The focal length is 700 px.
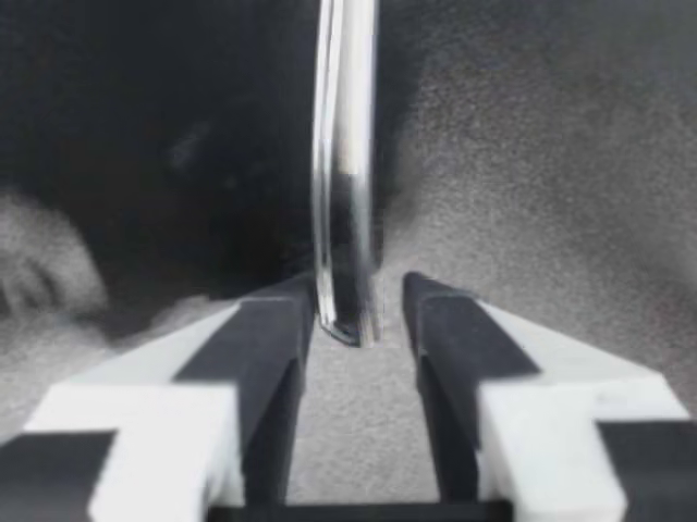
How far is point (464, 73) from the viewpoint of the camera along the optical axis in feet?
0.541

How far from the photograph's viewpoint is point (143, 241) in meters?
0.156

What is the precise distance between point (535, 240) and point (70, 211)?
0.380 ft

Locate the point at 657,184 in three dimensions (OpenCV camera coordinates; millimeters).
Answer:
(80, -20, 193)

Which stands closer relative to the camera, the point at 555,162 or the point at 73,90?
the point at 73,90

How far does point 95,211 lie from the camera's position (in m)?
0.151

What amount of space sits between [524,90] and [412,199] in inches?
1.51

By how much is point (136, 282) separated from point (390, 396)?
74 millimetres

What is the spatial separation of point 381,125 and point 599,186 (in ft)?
0.212

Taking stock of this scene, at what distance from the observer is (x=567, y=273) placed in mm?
195

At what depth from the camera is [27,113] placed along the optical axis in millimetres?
139

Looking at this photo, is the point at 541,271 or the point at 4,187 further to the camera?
the point at 541,271

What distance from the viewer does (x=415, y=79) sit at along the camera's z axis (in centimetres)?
16.2

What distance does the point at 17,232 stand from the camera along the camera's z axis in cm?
14.7

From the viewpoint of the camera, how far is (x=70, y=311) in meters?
0.156

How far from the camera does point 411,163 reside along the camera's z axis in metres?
0.169

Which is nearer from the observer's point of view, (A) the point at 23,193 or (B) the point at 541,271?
(A) the point at 23,193

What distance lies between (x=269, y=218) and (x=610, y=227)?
0.095 m

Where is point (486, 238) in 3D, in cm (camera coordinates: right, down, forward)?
(3.0, -0.5, 18.3)

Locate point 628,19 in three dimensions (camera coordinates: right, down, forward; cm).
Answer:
(6.4, -5.9, 17.2)

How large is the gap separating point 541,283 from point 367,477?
0.074 metres
